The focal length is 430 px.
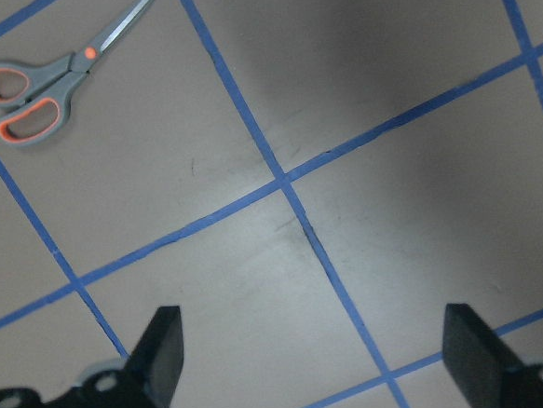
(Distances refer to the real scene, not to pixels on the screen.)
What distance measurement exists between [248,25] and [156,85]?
0.326 ft

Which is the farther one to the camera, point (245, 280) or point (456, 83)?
point (245, 280)

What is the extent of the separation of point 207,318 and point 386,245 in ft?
0.635

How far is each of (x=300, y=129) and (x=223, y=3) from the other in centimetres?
12.9

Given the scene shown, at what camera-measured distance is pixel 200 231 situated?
42.4cm

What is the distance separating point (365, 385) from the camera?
439 millimetres

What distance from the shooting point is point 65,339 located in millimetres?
447

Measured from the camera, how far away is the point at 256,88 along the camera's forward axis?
0.394 meters

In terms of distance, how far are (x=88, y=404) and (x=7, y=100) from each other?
38.7 centimetres

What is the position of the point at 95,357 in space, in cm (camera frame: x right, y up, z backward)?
(-18.2, -15.9, -44.8)

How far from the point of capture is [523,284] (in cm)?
40.8

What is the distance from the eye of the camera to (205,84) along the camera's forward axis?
1.296 feet

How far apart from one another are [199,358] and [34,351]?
0.567 ft

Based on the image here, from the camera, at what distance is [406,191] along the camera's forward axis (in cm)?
40.1

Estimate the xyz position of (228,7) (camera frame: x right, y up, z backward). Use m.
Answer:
(-0.038, 0.172, -0.379)

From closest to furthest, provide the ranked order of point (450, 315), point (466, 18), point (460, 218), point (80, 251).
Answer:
point (450, 315)
point (466, 18)
point (460, 218)
point (80, 251)

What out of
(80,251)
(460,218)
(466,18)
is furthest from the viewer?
(80,251)

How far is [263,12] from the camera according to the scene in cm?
37.9

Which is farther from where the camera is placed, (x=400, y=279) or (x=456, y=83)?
(x=400, y=279)

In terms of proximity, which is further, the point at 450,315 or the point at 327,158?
the point at 327,158

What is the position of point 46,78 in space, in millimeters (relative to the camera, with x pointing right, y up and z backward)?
(-202, 112, -387)

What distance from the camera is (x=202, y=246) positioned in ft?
1.400

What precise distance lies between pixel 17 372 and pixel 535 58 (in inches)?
23.19
